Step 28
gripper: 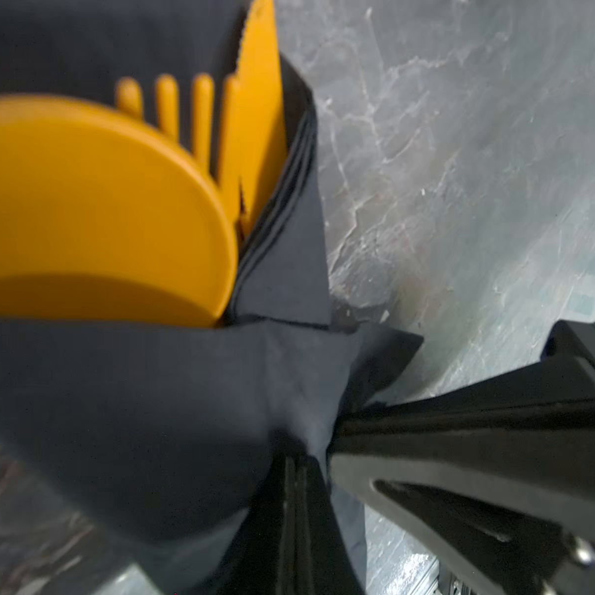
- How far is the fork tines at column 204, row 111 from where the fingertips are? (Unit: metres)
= 0.089
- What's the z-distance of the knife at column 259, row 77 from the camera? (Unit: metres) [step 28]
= 0.062
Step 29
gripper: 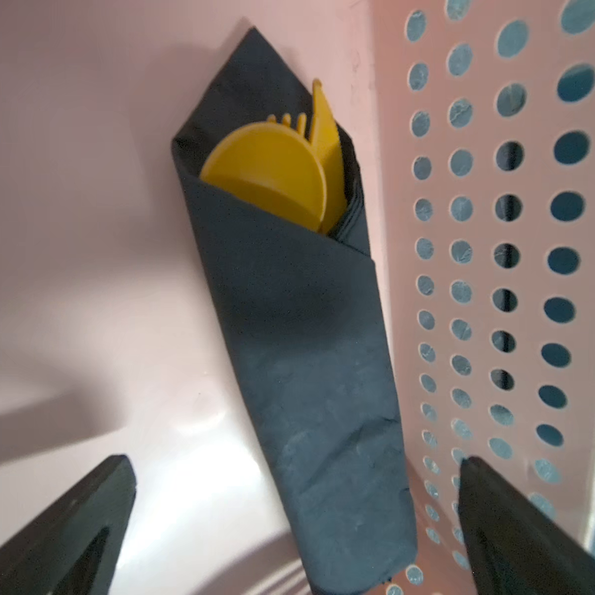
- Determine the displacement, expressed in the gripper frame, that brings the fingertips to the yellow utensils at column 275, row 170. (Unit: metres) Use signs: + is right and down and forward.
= [-0.004, -0.073, 0.039]
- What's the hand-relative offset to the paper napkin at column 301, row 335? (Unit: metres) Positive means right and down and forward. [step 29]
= [0.004, -0.025, 0.030]
